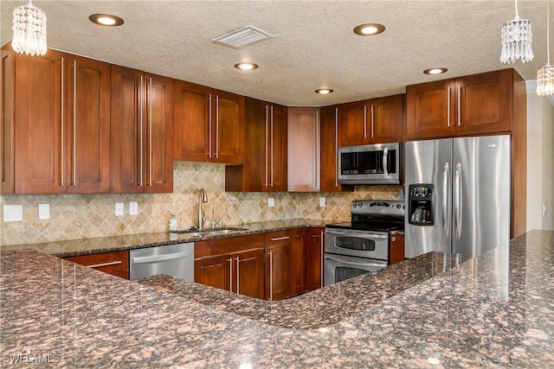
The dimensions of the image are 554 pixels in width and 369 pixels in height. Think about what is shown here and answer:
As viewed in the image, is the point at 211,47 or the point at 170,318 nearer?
the point at 170,318

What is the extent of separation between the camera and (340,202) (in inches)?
203

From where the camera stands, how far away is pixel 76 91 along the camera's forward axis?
297 cm

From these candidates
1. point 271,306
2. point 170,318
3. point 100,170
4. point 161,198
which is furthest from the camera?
point 161,198

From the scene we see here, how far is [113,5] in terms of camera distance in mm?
2182

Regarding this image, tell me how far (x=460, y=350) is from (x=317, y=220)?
4.53 m

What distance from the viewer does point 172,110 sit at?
364cm

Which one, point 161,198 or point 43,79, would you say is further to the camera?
point 161,198

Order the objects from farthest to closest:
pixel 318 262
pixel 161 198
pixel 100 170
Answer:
pixel 318 262
pixel 161 198
pixel 100 170

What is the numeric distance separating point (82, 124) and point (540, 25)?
3.11 m

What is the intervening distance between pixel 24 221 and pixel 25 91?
94 centimetres

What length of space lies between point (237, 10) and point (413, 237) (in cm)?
265

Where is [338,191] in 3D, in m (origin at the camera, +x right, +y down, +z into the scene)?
(0.75, 0.08, 4.91)

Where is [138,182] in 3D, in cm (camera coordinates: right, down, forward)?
(-115, -1, 337)

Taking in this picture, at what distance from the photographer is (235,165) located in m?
4.43

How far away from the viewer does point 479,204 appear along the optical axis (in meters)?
3.46

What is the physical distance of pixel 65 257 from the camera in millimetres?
2637

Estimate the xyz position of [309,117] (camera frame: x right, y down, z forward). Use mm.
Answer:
(400, -821, 5016)

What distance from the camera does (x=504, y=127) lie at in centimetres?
339

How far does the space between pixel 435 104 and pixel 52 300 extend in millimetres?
3550

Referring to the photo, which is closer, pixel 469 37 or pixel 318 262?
pixel 469 37

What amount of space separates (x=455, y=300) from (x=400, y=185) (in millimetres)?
3537

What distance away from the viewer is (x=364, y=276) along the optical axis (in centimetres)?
188
